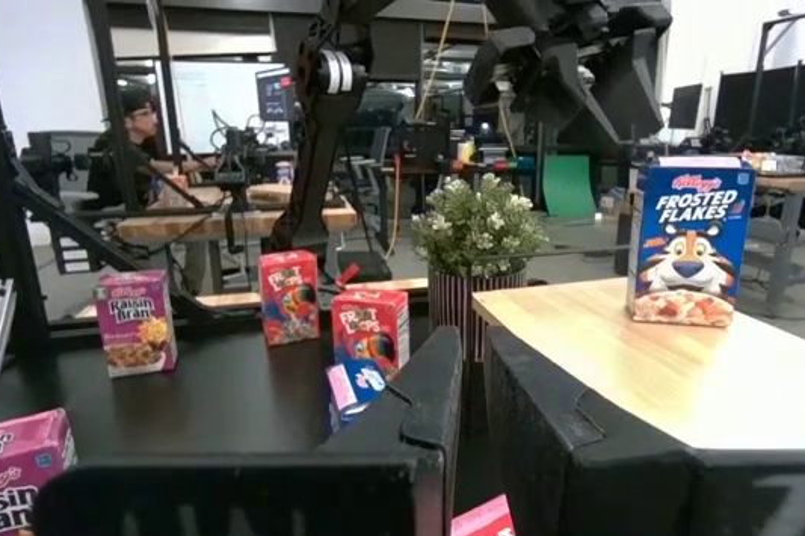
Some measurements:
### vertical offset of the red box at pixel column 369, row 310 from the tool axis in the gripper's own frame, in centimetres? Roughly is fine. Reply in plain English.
The TCP, moving up or down in the end effector's frame to center on the red box at pixel column 369, row 310, needs to go 16 centimetres down.

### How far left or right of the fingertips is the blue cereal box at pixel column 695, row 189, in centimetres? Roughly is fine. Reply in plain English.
The lateral shift required before the jaws line up with the blue cereal box at pixel column 695, row 189 is 18 centimetres right.

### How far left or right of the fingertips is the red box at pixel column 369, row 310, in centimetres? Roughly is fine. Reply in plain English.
The lateral shift required before the jaws line up with the red box at pixel column 369, row 310 is 8 centimetres left.

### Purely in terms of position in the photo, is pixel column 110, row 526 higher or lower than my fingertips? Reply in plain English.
Pixel column 110, row 526 is lower in the photo.

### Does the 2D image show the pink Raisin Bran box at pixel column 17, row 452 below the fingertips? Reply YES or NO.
YES.

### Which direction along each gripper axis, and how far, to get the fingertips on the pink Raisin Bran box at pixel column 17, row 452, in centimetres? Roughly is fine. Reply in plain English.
The fingertips will meet the pink Raisin Bran box at pixel column 17, row 452 after a gripper-frame move of 24 centimetres left, 13 centimetres down and 12 centimetres forward.

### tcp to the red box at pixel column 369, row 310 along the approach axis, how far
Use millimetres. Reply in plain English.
Moving straight along its axis, the tool tip reaches the level of the red box at pixel column 369, row 310 after 371 millimetres.

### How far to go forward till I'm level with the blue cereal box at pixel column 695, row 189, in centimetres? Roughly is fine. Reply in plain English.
Projected onto the approach axis, the distance from the fingertips to the blue cereal box at pixel column 695, row 189 comes to 28 centimetres.

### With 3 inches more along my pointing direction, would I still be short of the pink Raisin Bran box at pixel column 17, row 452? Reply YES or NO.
YES

